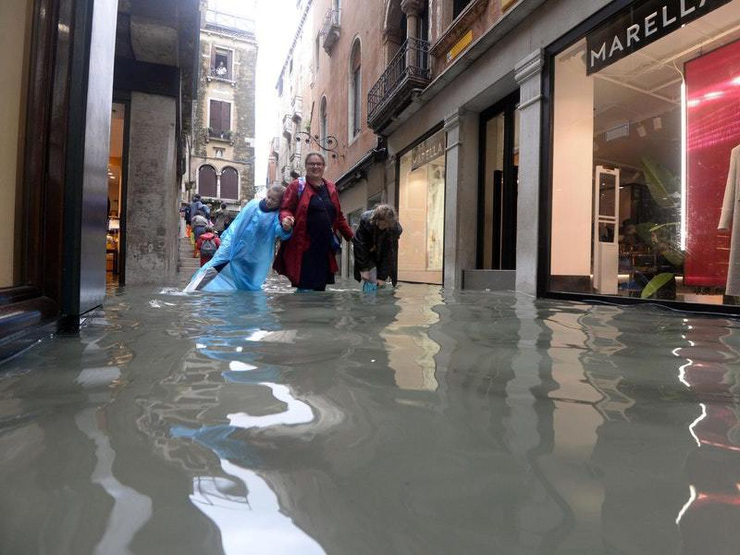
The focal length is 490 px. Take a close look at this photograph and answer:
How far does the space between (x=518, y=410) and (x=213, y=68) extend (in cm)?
3549

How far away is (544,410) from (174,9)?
23.7ft

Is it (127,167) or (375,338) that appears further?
(127,167)

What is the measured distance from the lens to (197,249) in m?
13.5

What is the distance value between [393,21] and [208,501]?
12953mm

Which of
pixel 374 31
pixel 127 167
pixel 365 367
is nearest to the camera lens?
pixel 365 367

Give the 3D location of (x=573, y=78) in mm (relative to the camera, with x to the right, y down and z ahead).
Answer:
(2680, -2631, 6402)

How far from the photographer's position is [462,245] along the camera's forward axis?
8672 mm

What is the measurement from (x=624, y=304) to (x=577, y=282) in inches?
46.5

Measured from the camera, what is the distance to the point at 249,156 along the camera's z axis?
109 feet

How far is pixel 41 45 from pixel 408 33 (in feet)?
32.8

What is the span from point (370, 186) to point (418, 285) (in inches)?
189

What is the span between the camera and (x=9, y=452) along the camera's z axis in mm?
948

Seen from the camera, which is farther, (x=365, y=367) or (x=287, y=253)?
(x=287, y=253)

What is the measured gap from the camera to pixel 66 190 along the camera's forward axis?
7.34 feet

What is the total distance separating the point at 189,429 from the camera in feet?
3.50

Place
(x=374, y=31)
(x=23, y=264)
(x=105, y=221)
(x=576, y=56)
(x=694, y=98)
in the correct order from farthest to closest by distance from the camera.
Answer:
(x=374, y=31)
(x=576, y=56)
(x=694, y=98)
(x=105, y=221)
(x=23, y=264)

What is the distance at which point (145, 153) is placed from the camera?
294 inches

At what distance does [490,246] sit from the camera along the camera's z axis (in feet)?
28.5

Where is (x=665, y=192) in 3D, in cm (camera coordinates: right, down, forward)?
(328, -94, 539)

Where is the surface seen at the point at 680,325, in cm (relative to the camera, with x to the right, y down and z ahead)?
(199, 31, 311)

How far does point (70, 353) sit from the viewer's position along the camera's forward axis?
1854 millimetres

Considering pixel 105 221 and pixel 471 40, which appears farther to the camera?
pixel 471 40
